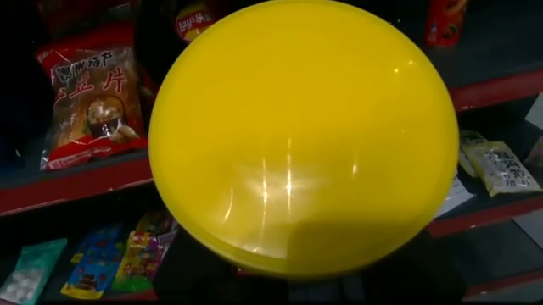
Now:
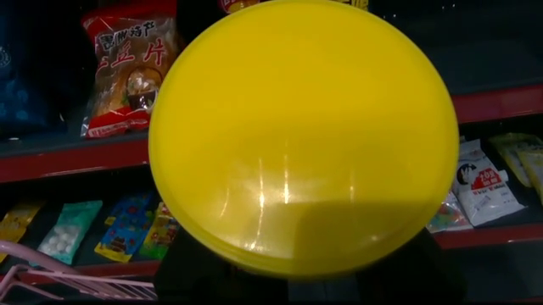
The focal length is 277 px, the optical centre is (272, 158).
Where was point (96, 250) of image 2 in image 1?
[63, 291]
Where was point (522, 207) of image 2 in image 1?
[471, 195]
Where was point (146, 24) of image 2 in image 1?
[104, 55]
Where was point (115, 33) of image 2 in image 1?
[72, 64]
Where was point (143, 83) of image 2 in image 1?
[105, 111]
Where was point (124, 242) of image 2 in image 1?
[94, 279]
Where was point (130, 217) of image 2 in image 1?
[99, 251]
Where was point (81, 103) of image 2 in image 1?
[39, 137]
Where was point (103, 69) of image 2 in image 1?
[62, 101]
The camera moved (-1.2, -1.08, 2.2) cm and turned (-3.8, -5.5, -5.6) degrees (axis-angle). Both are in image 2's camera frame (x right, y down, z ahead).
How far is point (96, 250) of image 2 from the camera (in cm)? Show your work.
In image 1: (63, 291)
Lens distortion: small
Corrected for the turn = (63, 291) rotated by (3.8, 5.5, 5.6) degrees = (97, 244)
Parallax in y = 244 - 250 = -6 px, too small to triangulate
Depth ≈ 79.6 cm
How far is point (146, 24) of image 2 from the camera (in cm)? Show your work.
In image 1: (104, 55)
Lens distortion: small
Corrected for the turn = (104, 55) rotated by (3.8, 5.5, 5.6) degrees = (146, 25)
Parallax in y = 25 - 24 = 1 px, too small to triangulate
Depth ≈ 48.6 cm
